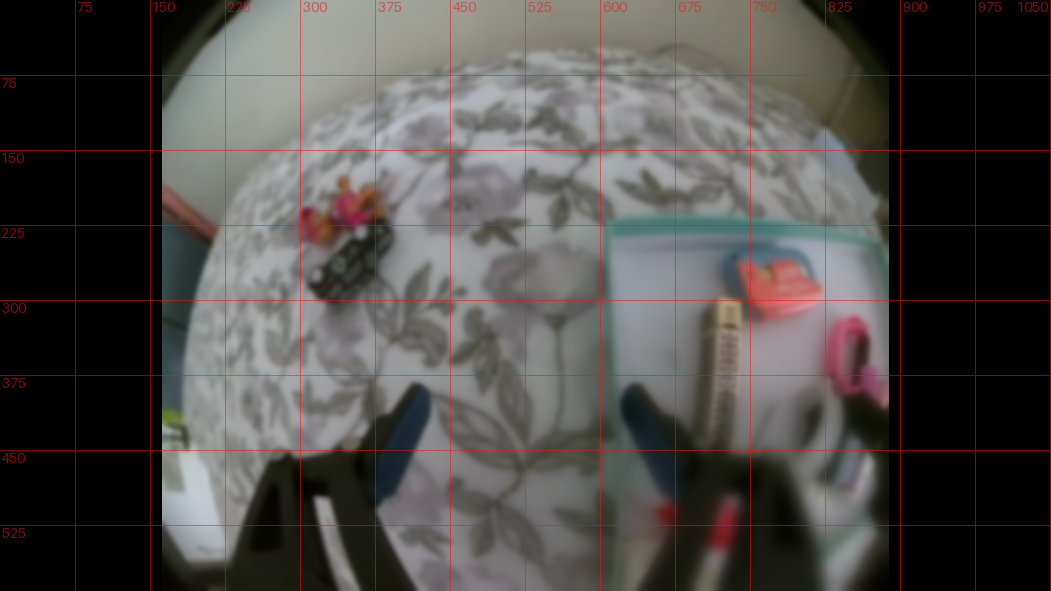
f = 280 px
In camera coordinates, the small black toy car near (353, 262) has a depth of 15.1 cm.
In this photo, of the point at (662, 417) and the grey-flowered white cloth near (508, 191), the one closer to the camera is the point at (662, 417).
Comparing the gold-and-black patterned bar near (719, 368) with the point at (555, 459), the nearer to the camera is the gold-and-black patterned bar near (719, 368).
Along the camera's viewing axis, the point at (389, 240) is 17.0 cm out.
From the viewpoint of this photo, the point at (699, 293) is 12.8 cm away.
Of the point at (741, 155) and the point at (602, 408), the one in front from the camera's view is the point at (602, 408).
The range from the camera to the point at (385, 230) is 15.9 cm.
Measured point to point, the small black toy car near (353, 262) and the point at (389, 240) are 3.0 cm apart.
